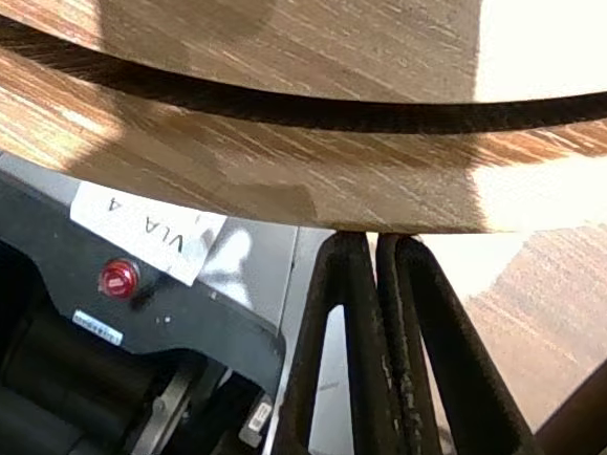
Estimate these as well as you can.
whats closer to the camera point (17, 364) or point (597, 437) Point (17, 364).
Between point (2, 430) and point (576, 386), what's closest to the camera? Point (2, 430).
Is it the case that point (172, 256) lies farther from the camera than point (252, 403)? Nope.
